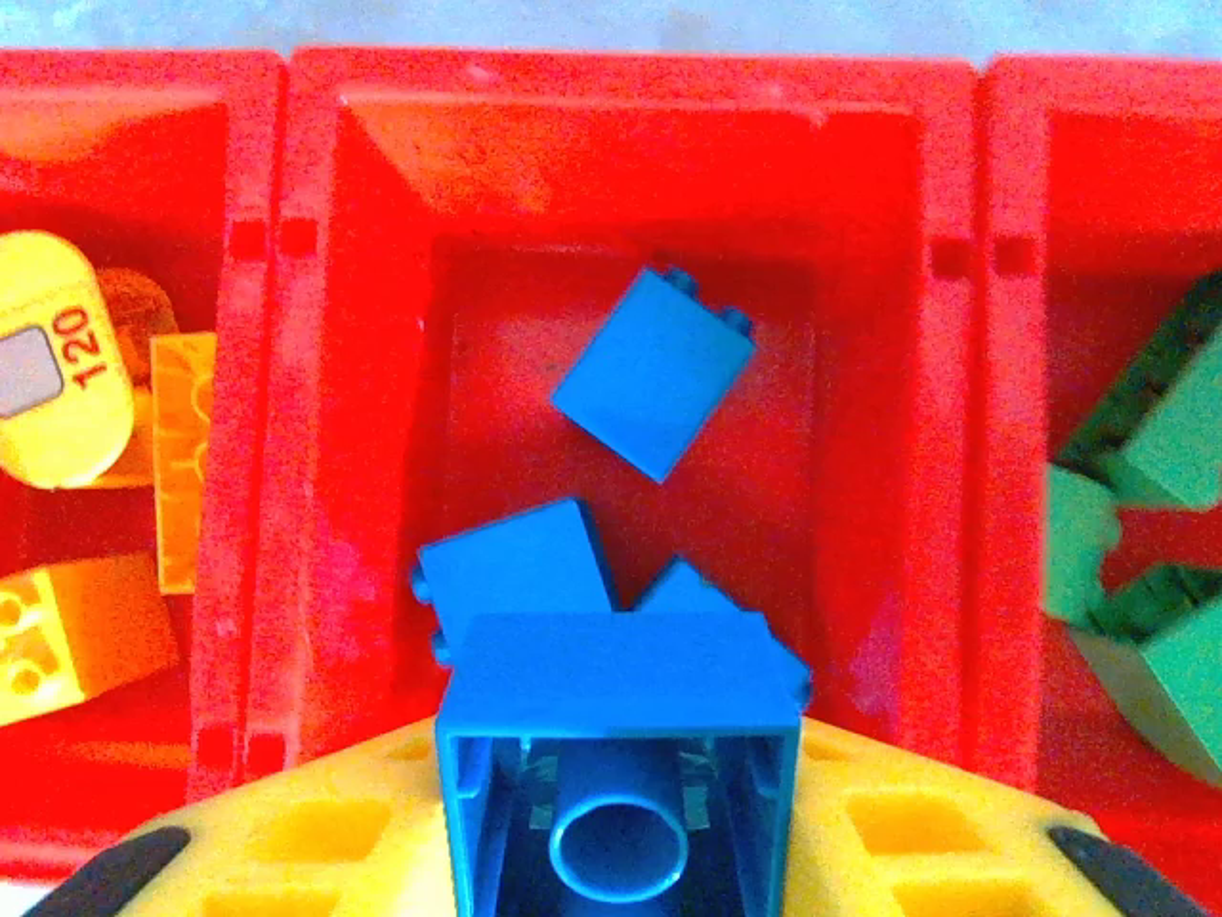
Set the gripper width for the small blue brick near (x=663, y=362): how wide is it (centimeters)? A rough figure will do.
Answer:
3
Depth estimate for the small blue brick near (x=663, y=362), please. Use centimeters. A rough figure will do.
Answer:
17
